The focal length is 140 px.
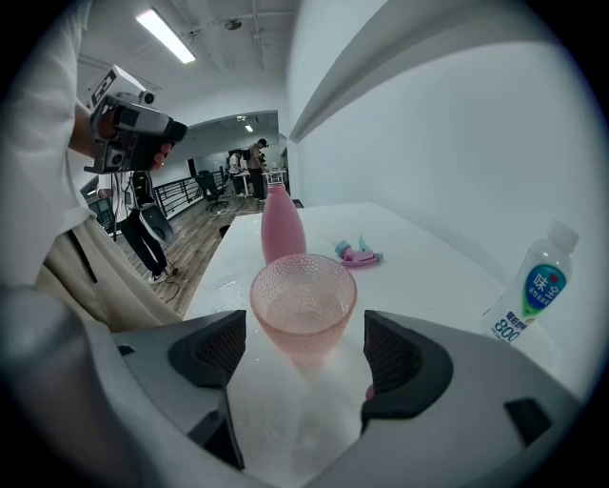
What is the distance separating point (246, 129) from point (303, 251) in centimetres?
574.5

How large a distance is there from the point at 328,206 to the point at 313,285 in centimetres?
51.5

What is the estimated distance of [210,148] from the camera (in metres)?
3.914

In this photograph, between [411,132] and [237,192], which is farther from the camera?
[237,192]

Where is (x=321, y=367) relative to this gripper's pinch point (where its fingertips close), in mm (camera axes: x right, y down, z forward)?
(27, 81, 19)

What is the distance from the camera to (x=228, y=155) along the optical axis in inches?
167.88

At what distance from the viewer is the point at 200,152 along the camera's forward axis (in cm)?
382.4

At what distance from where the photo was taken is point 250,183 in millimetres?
4162

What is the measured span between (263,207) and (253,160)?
49.98 inches

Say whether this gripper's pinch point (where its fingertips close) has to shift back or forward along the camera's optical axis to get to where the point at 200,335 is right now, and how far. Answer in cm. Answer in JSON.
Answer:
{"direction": "back", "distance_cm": 5.9}

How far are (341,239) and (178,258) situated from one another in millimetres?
2244

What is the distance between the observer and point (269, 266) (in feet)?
0.399

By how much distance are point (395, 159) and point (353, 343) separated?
2.136 feet

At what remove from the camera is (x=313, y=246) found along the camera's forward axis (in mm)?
337

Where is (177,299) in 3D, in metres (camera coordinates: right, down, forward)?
(-1.192, 0.553, 1.070)

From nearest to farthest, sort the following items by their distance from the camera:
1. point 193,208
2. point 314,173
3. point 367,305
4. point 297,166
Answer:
point 367,305 → point 314,173 → point 297,166 → point 193,208

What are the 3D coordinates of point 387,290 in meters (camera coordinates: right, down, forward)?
(0.138, 0.078, 0.207)

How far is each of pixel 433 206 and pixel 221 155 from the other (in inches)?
226.19

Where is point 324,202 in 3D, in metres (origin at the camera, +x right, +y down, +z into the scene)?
(0.241, -0.435, 1.548)

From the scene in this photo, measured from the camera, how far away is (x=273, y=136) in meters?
4.399

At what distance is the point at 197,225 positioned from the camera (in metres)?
2.656

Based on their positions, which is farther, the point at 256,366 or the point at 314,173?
the point at 314,173

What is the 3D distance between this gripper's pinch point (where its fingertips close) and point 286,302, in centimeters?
3.8

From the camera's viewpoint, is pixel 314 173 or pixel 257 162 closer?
pixel 314 173

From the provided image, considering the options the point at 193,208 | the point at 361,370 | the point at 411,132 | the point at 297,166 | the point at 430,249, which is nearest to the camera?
the point at 361,370

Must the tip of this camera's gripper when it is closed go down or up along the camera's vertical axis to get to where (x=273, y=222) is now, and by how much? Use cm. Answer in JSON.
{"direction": "up", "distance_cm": 8.3}

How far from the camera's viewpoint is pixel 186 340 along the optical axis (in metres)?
0.041
